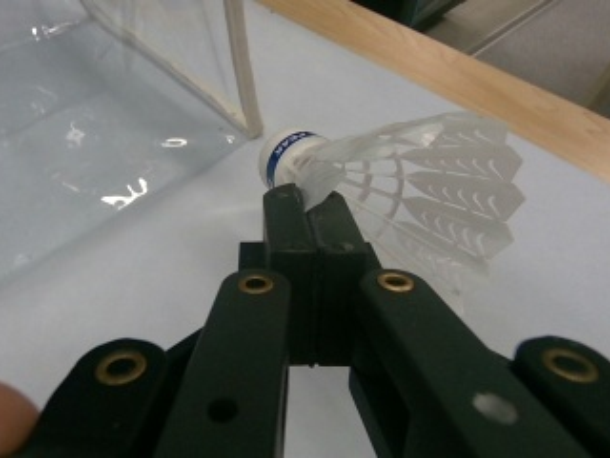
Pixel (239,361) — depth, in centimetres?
5.7 centimetres.
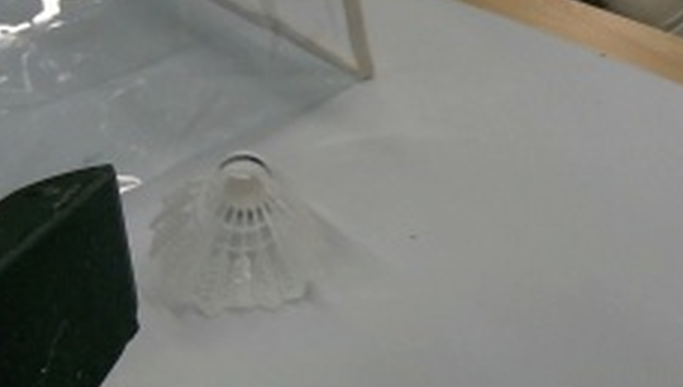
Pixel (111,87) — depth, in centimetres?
39.7 centimetres.
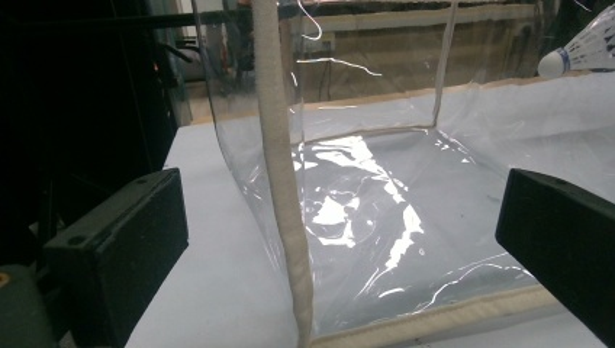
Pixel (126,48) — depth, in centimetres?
110.6 centimetres.
